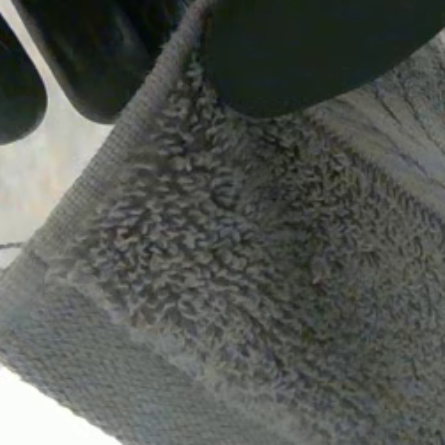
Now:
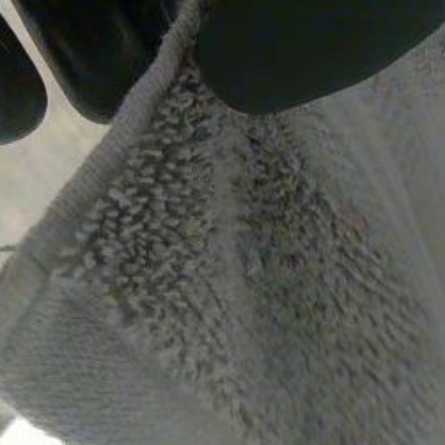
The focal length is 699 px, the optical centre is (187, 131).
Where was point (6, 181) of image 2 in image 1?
out of view
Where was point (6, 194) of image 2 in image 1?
out of view
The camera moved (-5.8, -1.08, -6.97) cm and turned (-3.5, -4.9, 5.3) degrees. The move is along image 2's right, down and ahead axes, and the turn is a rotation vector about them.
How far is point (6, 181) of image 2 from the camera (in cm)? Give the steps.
Same point in image 1: out of view, so can't triangulate
Estimated depth ≈ 69.3 cm
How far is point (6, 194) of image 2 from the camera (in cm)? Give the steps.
Same point in image 1: out of view, so can't triangulate
Estimated depth ≈ 69.5 cm
